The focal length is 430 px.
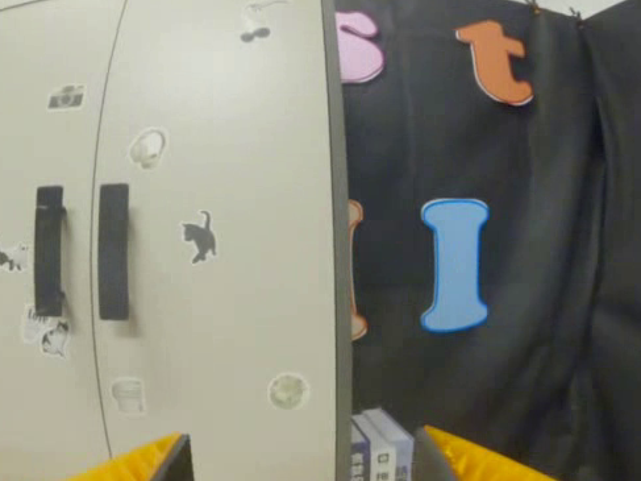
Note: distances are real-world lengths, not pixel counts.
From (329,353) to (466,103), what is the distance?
74.6 centimetres

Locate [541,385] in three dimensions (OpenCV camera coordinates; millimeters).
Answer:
(562, 403, 907)

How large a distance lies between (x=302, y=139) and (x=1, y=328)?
418 millimetres

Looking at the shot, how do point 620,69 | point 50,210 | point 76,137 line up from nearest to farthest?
point 50,210
point 76,137
point 620,69

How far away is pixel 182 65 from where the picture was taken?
43.2 centimetres

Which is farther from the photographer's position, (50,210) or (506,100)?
(506,100)

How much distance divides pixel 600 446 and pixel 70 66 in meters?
1.399

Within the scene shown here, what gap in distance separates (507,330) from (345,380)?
0.600 m

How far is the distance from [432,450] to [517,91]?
1.028m

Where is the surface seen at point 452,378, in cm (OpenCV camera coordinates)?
(30.2, 35.0, 88.2)

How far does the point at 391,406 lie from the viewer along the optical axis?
2.853 ft

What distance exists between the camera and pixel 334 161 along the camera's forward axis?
0.443 metres

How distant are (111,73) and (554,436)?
1321 mm

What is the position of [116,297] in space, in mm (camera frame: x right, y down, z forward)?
(-193, 59, 366)

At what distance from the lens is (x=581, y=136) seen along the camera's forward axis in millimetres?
888

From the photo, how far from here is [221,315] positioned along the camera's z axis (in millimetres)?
417

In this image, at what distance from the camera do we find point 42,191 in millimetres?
360

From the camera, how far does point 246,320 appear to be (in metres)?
0.421

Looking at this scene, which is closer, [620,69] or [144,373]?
[144,373]

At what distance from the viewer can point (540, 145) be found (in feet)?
2.970

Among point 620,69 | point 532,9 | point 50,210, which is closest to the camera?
point 50,210

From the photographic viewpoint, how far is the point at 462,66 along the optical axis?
903 millimetres

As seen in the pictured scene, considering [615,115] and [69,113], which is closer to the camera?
[69,113]
